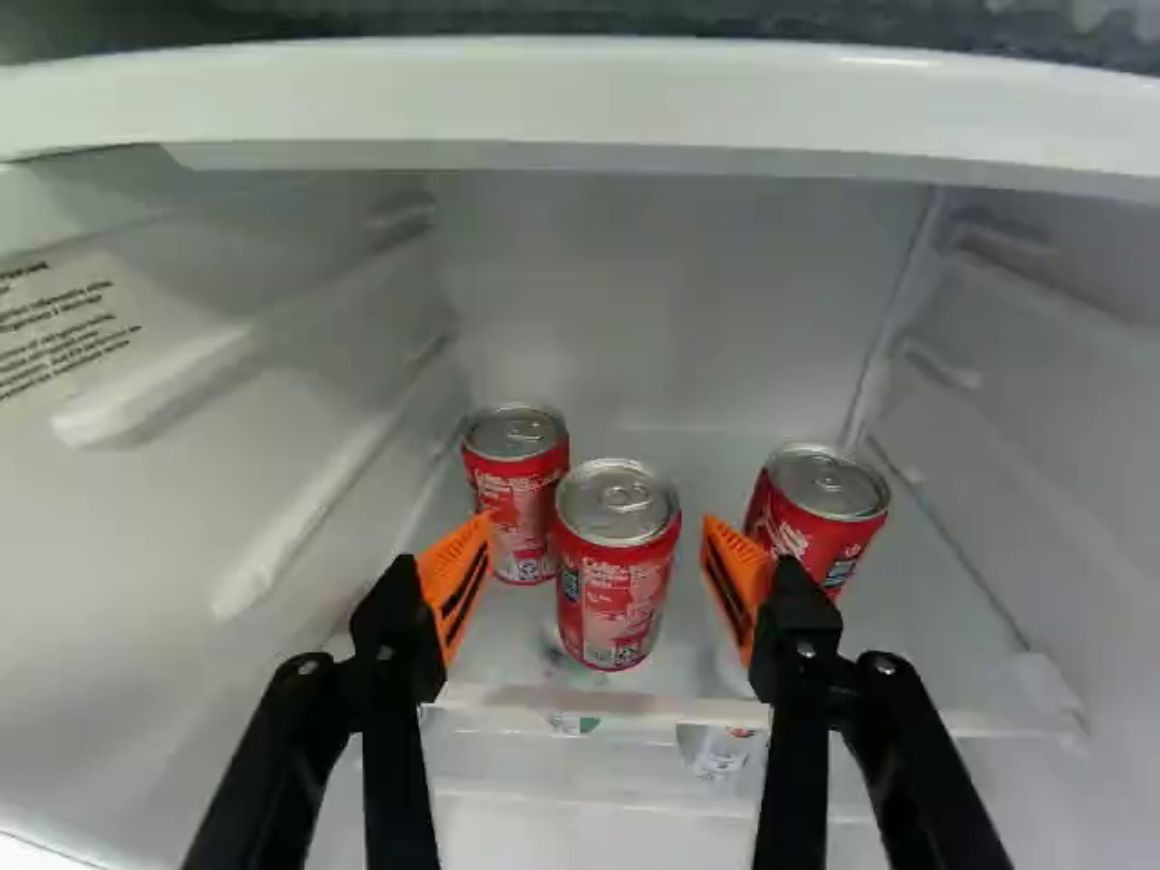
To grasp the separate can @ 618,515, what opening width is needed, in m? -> 0.048m
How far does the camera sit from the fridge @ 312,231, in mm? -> 207mm
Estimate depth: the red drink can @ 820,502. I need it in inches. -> 7.6in
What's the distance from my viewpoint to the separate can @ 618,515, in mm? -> 182mm
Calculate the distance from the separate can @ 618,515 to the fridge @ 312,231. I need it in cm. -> 20.1cm
